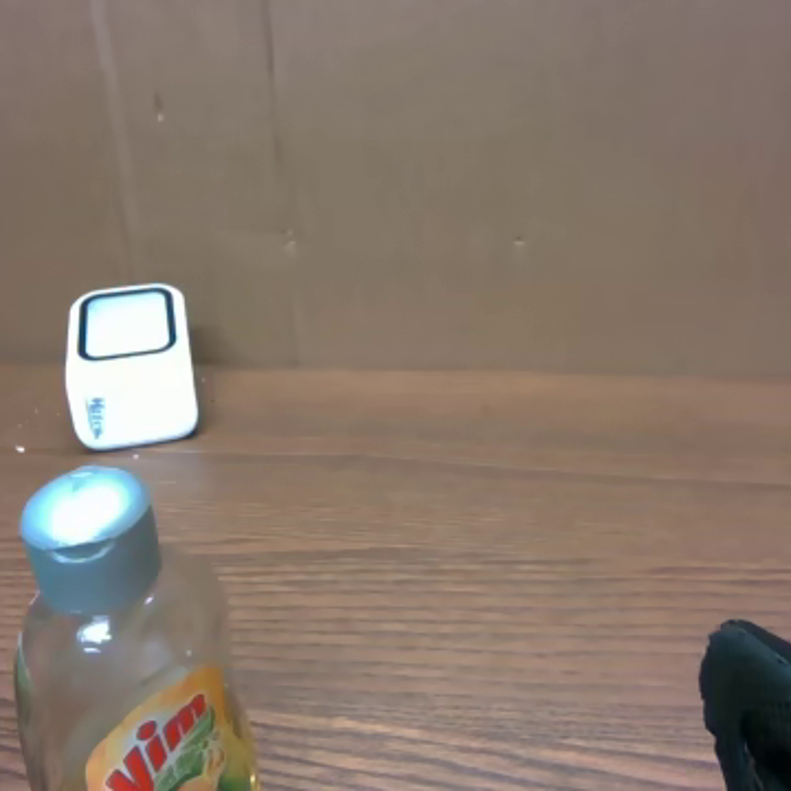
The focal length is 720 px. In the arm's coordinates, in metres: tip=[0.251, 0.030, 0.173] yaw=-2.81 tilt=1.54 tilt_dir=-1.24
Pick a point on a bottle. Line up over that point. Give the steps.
Bottle: pixel (132, 721)
Spot straight below the gripper: below the image
Offset right in the image ≈ -0.062 m
Offset up in the image ≈ 0.056 m
Image right, in the arm's axes = (cos(yaw), sin(yaw)) = (cos(-2.81), sin(-2.81)) = (-0.946, -0.326)
Image up, in the arm's axes = (-sin(yaw), cos(yaw)) = (0.326, -0.946)
Move = offset right * image right + offset up * image up = -0.062 * (-0.946, -0.326) + 0.056 * (0.326, -0.946) = (0.077, -0.033) m
Target = tip + move = (0.251, 0.030) + (0.077, -0.033) = (0.328, -0.003) m
Length of the move = sqrt(0.077^2 + (-0.033)^2) = 0.084 m
Lined up before the move (within 0.02 m)? 0.084 >= 0.02, so no
